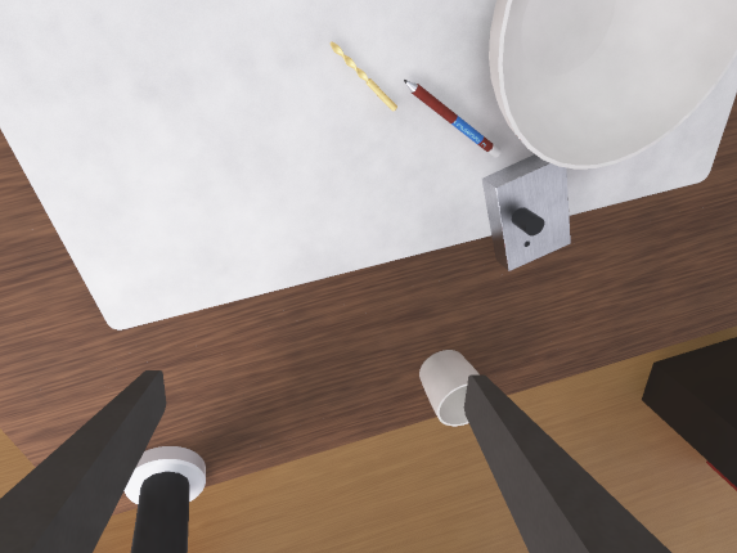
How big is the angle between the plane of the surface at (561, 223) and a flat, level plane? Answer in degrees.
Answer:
0
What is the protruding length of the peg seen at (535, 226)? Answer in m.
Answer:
0.023
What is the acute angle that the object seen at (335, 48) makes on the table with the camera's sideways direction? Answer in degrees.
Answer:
44
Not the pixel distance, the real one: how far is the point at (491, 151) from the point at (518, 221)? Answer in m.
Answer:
0.068
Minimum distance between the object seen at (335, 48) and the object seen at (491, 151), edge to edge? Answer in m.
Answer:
0.014
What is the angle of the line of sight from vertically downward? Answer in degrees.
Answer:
35
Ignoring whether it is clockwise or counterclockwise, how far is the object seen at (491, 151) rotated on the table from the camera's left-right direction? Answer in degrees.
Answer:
37
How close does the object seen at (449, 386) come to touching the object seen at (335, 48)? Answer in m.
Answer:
0.281
